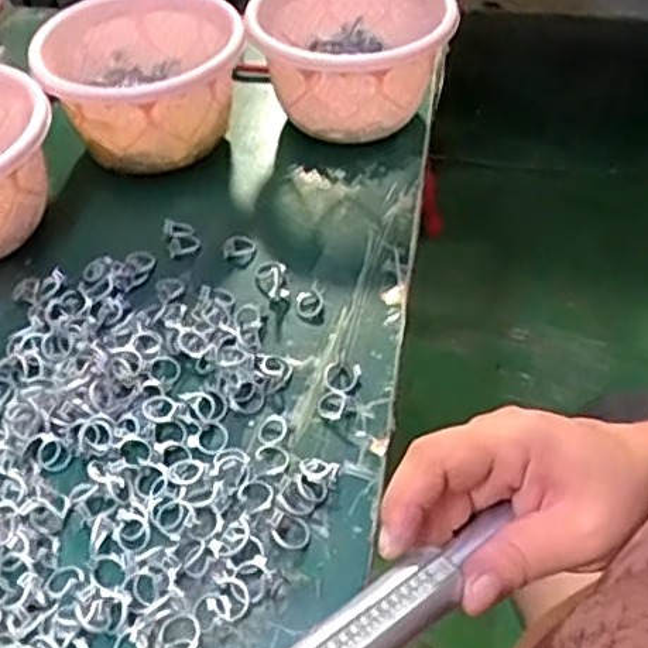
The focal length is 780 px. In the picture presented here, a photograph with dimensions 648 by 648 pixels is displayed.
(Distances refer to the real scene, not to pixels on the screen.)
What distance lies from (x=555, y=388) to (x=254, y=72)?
0.905 m

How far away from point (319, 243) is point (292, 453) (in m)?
0.165

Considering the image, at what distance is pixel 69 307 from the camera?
1.566 feet

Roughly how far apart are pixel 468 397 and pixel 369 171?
2.546ft

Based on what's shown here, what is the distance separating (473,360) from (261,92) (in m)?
0.852

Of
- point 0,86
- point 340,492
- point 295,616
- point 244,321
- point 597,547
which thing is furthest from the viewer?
point 0,86

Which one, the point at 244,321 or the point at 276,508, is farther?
the point at 244,321

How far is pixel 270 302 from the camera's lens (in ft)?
1.575

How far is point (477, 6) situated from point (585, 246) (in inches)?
37.41

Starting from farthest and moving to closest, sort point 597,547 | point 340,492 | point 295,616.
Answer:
1. point 340,492
2. point 295,616
3. point 597,547

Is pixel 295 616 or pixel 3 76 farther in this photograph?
pixel 3 76

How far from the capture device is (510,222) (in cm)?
141.0

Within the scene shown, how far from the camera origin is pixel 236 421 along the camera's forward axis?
42.4cm

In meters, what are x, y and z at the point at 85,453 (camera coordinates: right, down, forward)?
(-0.126, 0.068, 0.408)

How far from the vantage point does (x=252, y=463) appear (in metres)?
0.401

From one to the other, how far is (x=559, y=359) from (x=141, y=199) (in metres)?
0.980

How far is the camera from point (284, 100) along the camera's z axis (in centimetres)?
56.7

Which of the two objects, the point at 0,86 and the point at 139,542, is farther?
the point at 0,86

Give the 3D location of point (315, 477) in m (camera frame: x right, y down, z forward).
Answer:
(-0.004, 0.077, 0.393)

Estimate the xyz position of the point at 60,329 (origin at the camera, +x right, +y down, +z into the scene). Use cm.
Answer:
(-15.8, 0.3, 46.3)

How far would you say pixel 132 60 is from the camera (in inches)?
23.34

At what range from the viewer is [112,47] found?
58.7 centimetres

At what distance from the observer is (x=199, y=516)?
1.267ft
